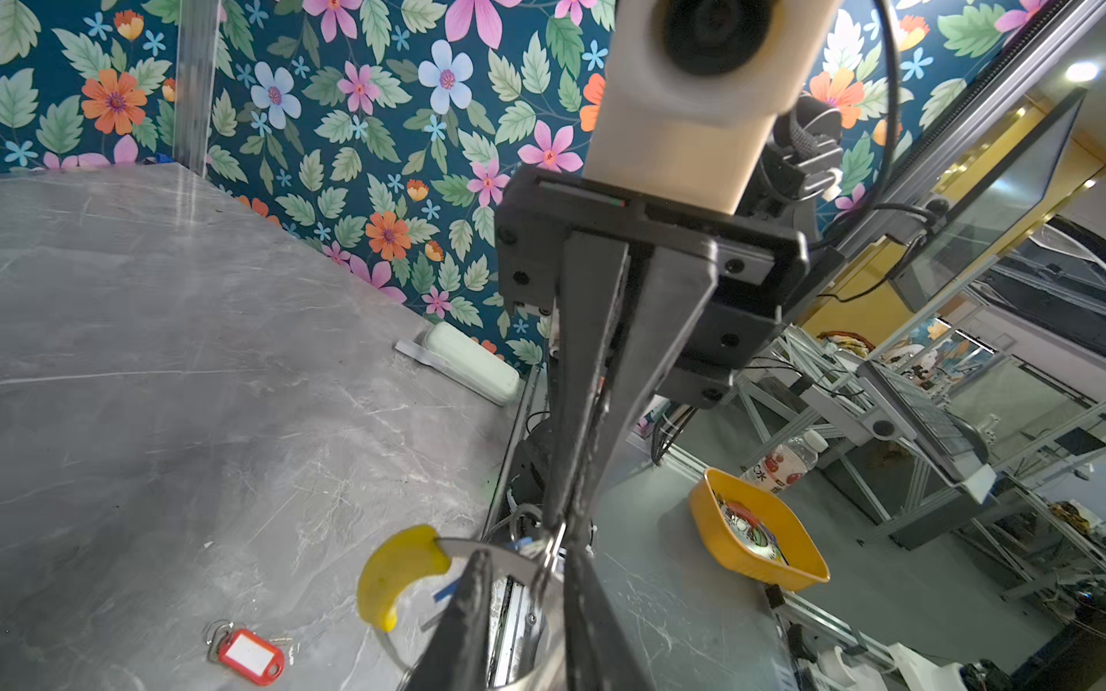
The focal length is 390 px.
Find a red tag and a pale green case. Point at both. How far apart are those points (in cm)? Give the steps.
Red tag: at (248, 652), depth ≈ 29.4 cm
Pale green case: at (473, 361), depth ≈ 63.1 cm
Difference across the image ≈ 23.1 cm
Depth difference = 63.1 - 29.4 = 33.7 cm
Distance = sqrt(difference across the image^2 + depth difference^2) = sqrt(23.1^2 + 33.7^2) = 40.9 cm
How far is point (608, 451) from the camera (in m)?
0.100
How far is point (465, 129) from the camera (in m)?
0.624
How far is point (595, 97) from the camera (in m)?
0.572
